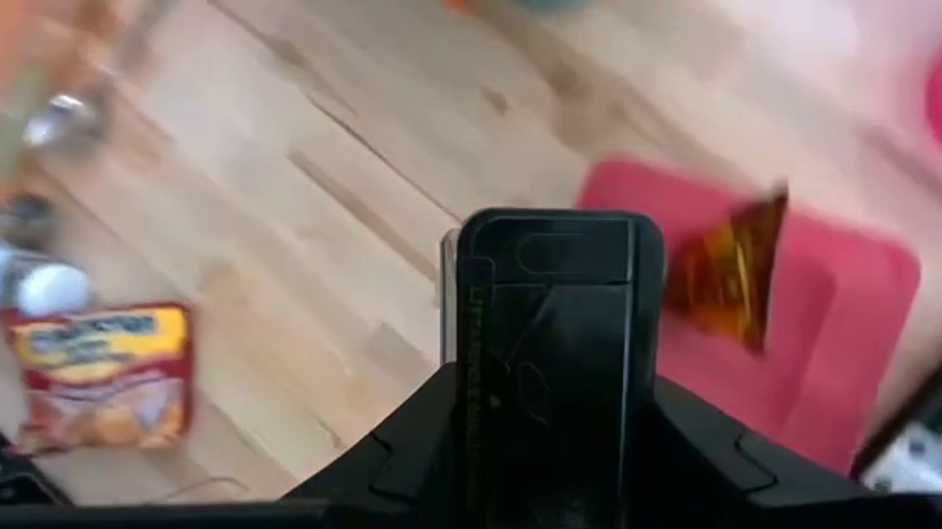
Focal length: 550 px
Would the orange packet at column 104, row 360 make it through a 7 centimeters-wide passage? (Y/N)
N
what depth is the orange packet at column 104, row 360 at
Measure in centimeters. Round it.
38 centimeters
